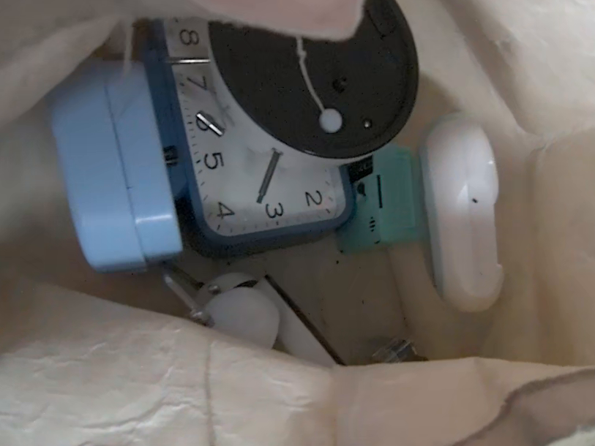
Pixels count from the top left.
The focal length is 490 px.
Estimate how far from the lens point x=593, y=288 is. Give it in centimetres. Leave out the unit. 20.5
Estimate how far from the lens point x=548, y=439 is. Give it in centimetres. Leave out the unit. 12.4
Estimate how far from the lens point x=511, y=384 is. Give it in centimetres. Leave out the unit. 15.8
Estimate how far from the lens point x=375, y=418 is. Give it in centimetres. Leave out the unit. 16.6
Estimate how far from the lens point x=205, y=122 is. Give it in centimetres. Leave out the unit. 31.6
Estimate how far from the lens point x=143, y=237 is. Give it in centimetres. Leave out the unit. 23.6
